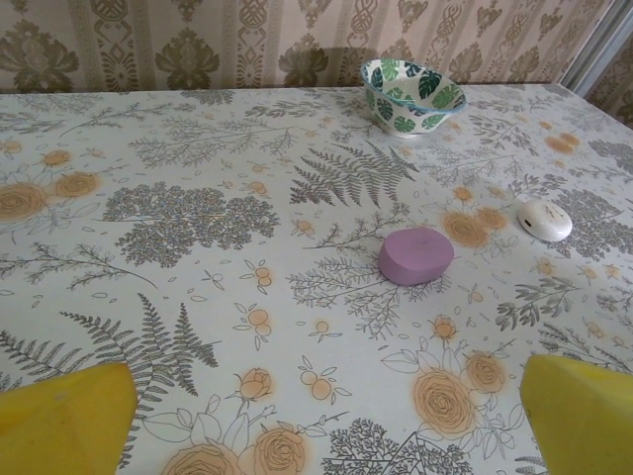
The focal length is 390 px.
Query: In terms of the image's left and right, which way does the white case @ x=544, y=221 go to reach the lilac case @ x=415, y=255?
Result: left
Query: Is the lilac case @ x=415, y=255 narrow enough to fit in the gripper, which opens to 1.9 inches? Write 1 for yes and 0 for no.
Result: 0
